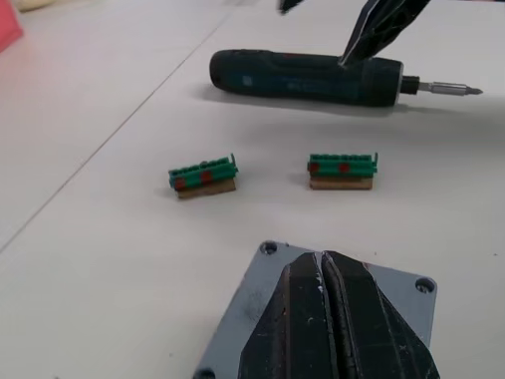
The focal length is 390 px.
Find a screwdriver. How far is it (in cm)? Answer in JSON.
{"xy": [373, 83], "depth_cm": 31.8}
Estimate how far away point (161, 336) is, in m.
0.20
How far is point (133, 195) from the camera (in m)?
0.28
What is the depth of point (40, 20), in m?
0.55
